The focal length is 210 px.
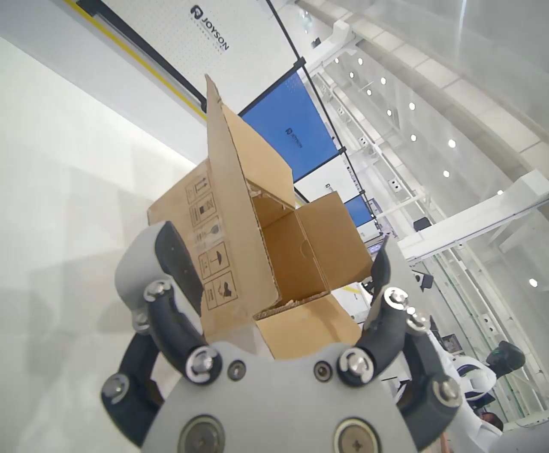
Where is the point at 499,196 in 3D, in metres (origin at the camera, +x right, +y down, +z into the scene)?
(6.625, -0.908, 5.717)

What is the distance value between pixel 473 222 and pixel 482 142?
9.370 feet

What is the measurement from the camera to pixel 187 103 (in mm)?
2055

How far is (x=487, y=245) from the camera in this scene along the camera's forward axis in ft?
27.123

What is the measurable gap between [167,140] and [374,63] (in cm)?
1140.0

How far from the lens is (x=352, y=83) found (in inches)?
404.22

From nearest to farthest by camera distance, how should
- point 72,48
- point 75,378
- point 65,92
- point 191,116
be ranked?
1. point 75,378
2. point 65,92
3. point 72,48
4. point 191,116

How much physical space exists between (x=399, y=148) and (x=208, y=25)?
32.550 feet

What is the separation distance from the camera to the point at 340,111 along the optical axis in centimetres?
1027.4

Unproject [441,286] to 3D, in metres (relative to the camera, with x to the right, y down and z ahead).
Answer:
(6.847, 2.573, 8.400)

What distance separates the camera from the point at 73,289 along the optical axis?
0.739 ft

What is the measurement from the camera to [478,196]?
23.965 feet

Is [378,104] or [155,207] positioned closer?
[155,207]

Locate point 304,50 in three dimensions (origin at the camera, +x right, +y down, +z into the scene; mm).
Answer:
(1196, -8759, 9817)

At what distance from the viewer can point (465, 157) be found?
711.8 cm

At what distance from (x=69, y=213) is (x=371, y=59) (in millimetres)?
12568

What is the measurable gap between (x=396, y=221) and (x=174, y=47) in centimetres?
892.1

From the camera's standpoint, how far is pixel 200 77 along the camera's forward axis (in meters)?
2.034

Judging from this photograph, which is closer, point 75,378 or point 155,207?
point 75,378

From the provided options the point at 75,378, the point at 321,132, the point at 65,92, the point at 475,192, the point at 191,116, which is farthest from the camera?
the point at 475,192

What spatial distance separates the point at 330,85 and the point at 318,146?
979.8 centimetres

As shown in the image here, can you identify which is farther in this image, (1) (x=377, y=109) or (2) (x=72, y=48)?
(1) (x=377, y=109)

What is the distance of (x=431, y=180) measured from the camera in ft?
27.244
